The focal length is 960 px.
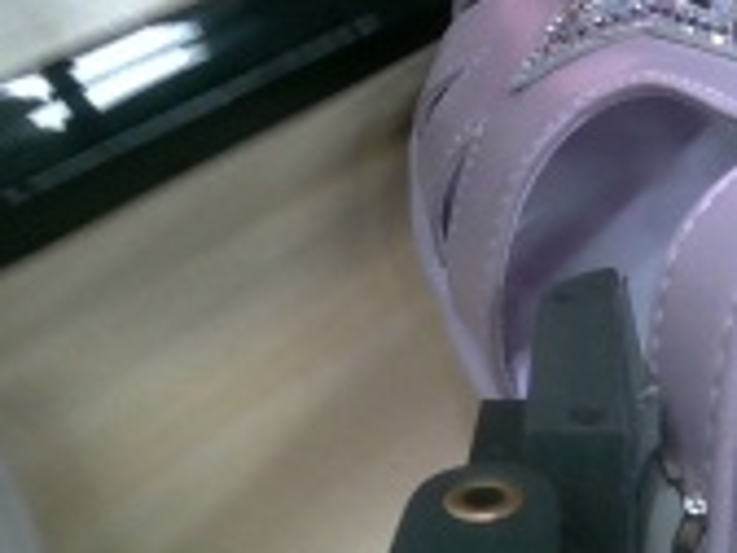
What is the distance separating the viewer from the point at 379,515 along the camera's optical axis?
13.9 centimetres

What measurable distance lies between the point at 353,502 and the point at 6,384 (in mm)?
56

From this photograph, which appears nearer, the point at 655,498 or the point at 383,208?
the point at 655,498

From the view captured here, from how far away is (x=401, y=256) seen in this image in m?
0.167

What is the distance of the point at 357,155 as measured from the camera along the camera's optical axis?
0.182 metres

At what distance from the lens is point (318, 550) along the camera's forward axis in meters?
0.137

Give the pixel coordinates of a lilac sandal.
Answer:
(682, 177)

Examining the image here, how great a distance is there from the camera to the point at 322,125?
18.7 centimetres

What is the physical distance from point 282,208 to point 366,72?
36 mm

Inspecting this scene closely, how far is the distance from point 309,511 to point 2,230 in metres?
0.068

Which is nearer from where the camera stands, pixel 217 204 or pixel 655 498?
pixel 655 498

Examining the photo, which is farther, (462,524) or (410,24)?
(410,24)

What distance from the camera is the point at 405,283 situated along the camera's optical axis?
16.3 cm

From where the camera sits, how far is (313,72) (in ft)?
0.607

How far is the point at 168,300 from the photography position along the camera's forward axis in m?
0.165

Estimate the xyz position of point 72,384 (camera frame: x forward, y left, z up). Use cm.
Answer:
(15.7, 4.3, -1.6)

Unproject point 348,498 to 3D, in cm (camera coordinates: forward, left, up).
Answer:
(14.1, 0.2, -3.2)

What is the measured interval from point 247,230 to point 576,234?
0.210ft
